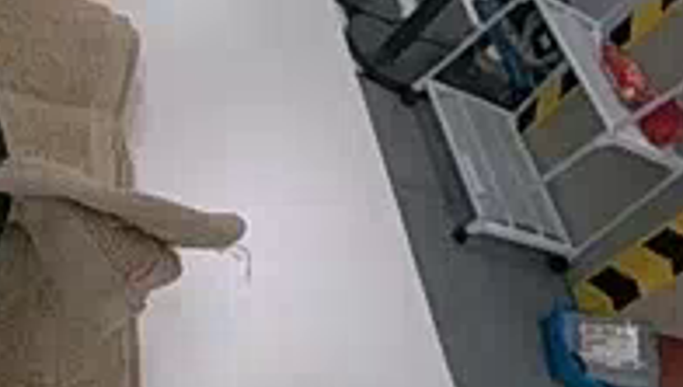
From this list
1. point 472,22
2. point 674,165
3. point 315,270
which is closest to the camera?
point 315,270

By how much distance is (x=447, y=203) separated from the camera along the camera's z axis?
2.14 m

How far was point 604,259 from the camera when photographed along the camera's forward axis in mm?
2174

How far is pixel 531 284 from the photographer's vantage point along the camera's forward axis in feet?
7.04

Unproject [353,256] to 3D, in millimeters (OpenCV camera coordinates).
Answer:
(5, 36, 436)

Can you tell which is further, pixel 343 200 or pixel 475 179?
pixel 475 179

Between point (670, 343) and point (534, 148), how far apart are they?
717mm

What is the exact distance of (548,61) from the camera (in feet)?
8.30

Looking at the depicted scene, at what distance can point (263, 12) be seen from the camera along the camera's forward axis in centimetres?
54.2

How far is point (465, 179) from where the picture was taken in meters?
2.10

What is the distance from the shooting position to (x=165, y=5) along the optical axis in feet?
1.56

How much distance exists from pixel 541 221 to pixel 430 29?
0.86 m

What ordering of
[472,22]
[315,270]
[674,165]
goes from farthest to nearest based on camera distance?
[472,22] → [674,165] → [315,270]

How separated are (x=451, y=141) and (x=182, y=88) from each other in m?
1.80

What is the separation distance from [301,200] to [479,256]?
168.1cm

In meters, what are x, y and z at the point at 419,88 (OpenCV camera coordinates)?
(0.229, -0.319, 2.327)

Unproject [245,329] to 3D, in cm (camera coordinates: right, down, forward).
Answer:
(-4.6, 6.4, 35.7)

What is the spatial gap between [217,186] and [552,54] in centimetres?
228.7

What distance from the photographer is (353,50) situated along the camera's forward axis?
2.31 meters

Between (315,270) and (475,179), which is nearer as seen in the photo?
(315,270)

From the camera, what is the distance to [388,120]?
7.290 feet

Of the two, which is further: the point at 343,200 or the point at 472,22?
the point at 472,22

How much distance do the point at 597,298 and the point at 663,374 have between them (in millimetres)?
324
